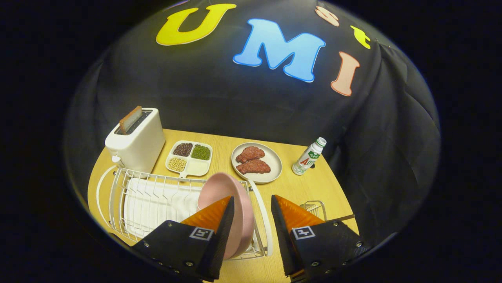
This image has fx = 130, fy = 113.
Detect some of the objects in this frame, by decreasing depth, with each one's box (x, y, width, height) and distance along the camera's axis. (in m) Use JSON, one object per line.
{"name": "brown meat patty", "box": [236, 146, 29, 18], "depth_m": 0.482}
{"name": "white plate with meat", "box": [231, 142, 51, 42], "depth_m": 0.456}
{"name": "brown meat patty", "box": [236, 159, 35, 15], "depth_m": 0.444}
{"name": "white green bottle", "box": [292, 137, 34, 38], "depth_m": 0.420}
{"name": "white divided tray", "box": [165, 140, 48, 38], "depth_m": 0.373}

